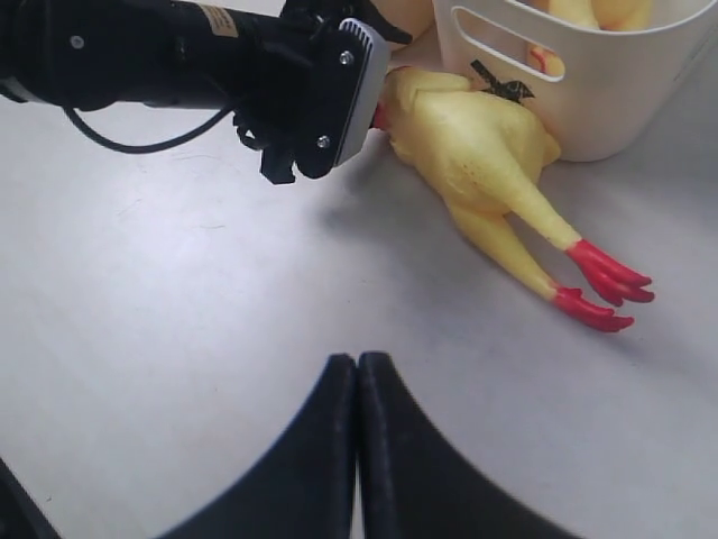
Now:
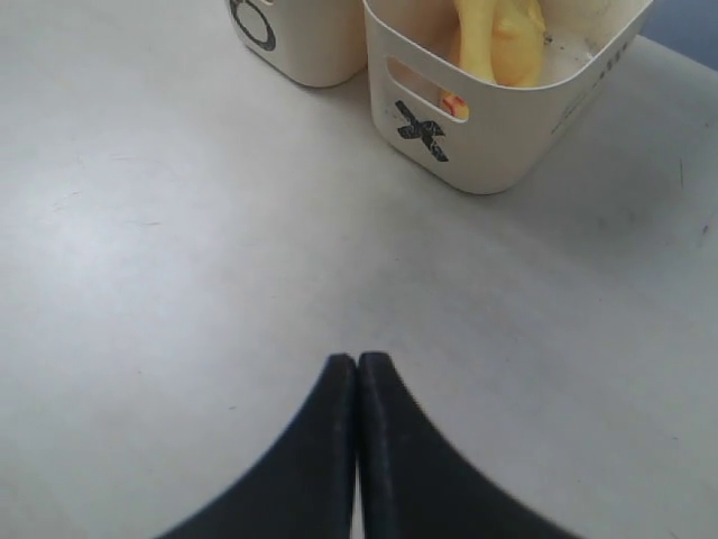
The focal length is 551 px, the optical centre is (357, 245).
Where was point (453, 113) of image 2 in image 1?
[544, 69]
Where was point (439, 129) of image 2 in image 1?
[527, 90]
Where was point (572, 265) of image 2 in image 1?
[709, 240]
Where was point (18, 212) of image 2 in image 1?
[89, 225]
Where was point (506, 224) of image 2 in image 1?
[618, 194]
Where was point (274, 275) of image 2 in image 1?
[346, 275]
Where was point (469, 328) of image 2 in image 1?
[579, 326]
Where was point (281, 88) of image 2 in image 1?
hidden
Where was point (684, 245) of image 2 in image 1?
out of view
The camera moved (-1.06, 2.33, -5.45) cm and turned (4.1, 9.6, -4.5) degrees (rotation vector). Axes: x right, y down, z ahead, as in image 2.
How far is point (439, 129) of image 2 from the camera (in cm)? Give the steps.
Match in image 1: (527, 90)
Lens distortion: small
With the camera's turn undone = (527, 90) rotated by (-4.1, -9.6, 4.5) degrees = (438, 146)
Parallax in y = 146 − 129 = 17 px
Pixels from centre = 146 − 245 = -99 px
Depth = (focal length × move down − pixels from centre × move ahead) ÷ parallax = (551 × 2.33 − (-99) × (-5.45)) ÷ 17 = (1283.83 − 539.55) ÷ 17 = 744.28 ÷ 17 = 43.8 cm
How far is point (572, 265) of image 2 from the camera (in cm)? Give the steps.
Match in image 1: (709, 240)
Lens distortion: small
With the camera's turn undone = (709, 240) rotated by (-4.1, -9.6, 4.5) degrees = (589, 300)
Parallax in y = 300 − 265 = 35 px
Pixels from centre = 300 − 245 = 55 px
Depth = (focal length × move down − pixels from centre × move ahead) ÷ parallax = (551 × 2.33 − 55 × (-5.45)) ÷ 35 = (1283.83 − (-299.75)) ÷ 35 = 1583.58 ÷ 35 = 45.2 cm
